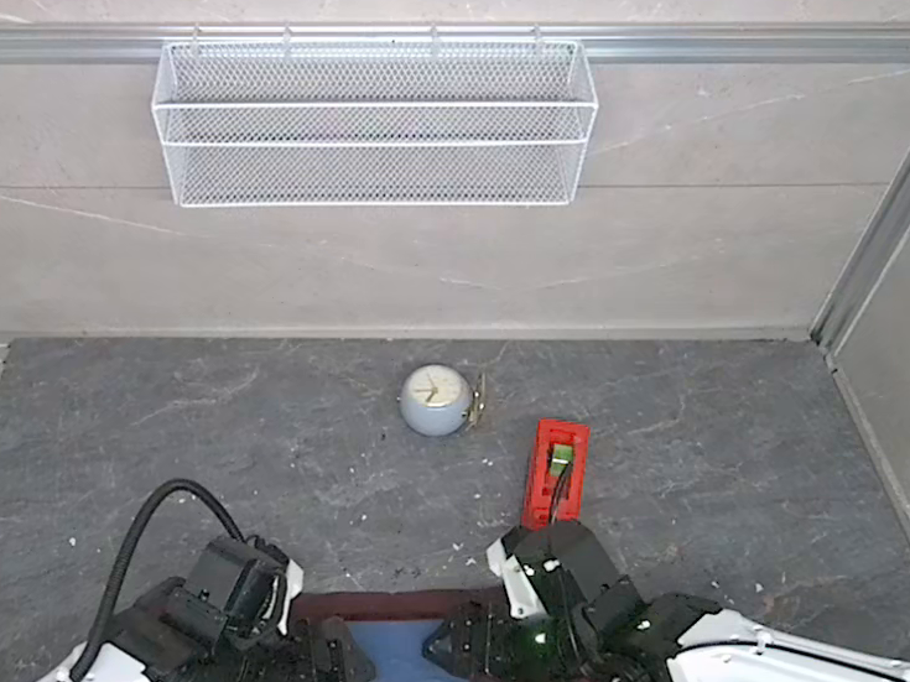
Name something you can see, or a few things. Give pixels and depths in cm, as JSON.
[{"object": "dark red wrapping paper", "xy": [456, 609], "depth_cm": 79.9}, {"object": "white wire mesh basket", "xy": [222, 138], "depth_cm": 95.2}, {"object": "small round white clock", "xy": [435, 399], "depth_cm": 111.0}]
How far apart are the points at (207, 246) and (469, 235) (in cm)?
33.5
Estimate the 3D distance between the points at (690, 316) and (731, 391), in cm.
12.8
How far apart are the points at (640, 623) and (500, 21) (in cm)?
61.8
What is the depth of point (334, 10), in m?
0.914
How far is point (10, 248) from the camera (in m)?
1.158
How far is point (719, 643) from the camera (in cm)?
59.4
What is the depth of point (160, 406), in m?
1.159
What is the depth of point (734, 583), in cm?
99.3
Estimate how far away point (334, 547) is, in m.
1.025
